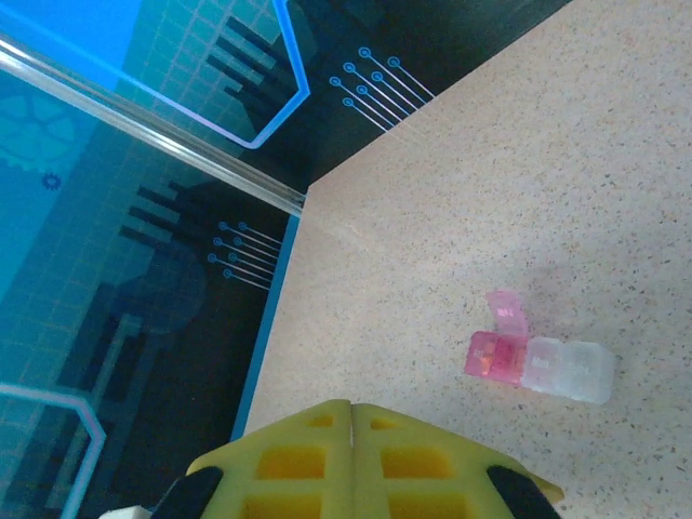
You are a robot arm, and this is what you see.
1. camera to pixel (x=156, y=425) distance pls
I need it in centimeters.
Roughly 71.5 cm
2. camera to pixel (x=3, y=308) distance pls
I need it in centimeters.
Roughly 63.1 cm
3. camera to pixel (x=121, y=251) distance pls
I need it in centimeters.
Roughly 74.7 cm
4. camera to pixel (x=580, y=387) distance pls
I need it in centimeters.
Roughly 28.8 cm
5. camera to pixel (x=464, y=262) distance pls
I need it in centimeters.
Roughly 45.5 cm
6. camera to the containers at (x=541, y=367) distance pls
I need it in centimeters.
Roughly 31.5 cm
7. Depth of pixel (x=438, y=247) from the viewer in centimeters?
Roughly 49.9 cm
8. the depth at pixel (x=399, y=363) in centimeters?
Roughly 47.6 cm
